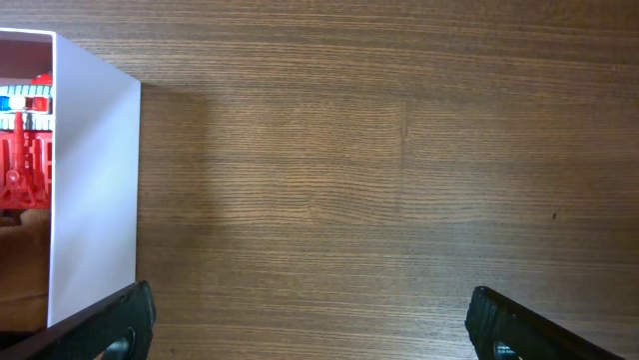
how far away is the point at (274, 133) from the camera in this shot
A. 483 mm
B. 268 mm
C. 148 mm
B. 268 mm

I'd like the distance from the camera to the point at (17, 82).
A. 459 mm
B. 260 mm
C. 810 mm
B. 260 mm

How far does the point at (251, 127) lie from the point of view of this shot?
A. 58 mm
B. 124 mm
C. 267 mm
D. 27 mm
C. 267 mm

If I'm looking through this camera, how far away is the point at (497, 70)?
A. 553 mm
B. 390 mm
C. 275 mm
C. 275 mm

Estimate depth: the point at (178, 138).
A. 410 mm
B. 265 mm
B. 265 mm

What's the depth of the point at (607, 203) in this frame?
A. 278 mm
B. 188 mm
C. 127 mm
A. 278 mm

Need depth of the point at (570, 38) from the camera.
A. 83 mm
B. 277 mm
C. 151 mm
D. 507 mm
B. 277 mm

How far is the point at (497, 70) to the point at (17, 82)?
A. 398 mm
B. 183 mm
A. 398 mm

